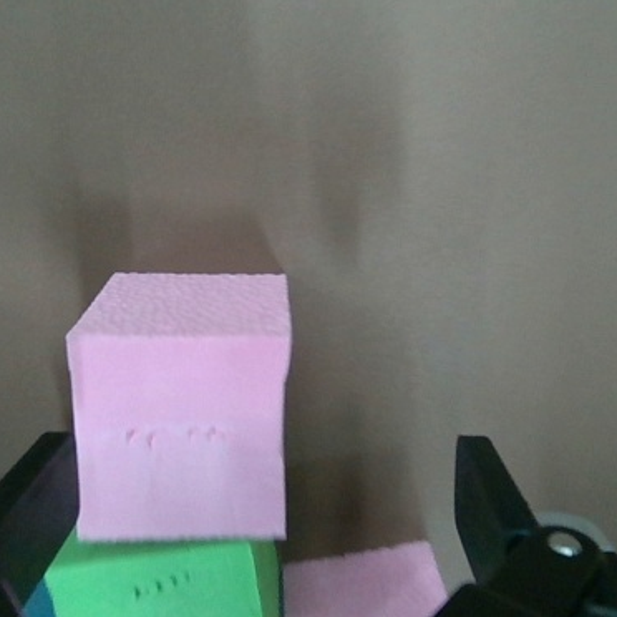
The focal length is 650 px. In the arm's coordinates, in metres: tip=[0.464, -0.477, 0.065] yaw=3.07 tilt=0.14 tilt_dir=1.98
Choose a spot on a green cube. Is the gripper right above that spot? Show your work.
Green cube: at (161, 586)
Going straight down, the gripper lands at: (266, 461)
Gap right in the image ≈ -0.029 m
Gap up in the image ≈ -0.034 m
Image right, in the arm's axes = (cos(yaw), sin(yaw)) = (cos(3.07), sin(3.07)) = (-0.997, 0.072)
Image up, in the arm's axes = (-sin(yaw), cos(yaw)) = (-0.072, -0.997)
Move = gap right × image right + gap up × image up = -0.029 × (-0.997, 0.072) + (-0.034) × (-0.072, -0.997) = (0.031, 0.032) m
New position = tip + move = (0.464, -0.477) + (0.031, 0.032) = (0.495, -0.445) m
Distance to move = √(0.031² + 0.032²) = 0.045 m
Lined up (within 0.02 m)? 0.045 ≥ 0.02, so no
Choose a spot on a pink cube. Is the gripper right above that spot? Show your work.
Pink cube: at (178, 423)
Going straight down, the gripper lands at: (266, 461)
Gap right in the image ≈ -0.022 m
Gap up in the image ≈ 0.011 m
Image right, in the arm's axes = (cos(yaw), sin(yaw)) = (cos(3.07), sin(3.07)) = (-0.997, 0.072)
Image up, in the arm's axes = (-sin(yaw), cos(yaw)) = (-0.072, -0.997)
Move = gap right × image right + gap up × image up = -0.022 × (-0.997, 0.072) + 0.011 × (-0.072, -0.997) = (0.021, -0.013) m
New position = tip + move = (0.464, -0.477) + (0.021, -0.013) = (0.485, -0.490) m
Distance to move = √(0.021² + (-0.013)²) = 0.025 m
Lined up (within 0.02 m)? 0.025 ≥ 0.02, so no
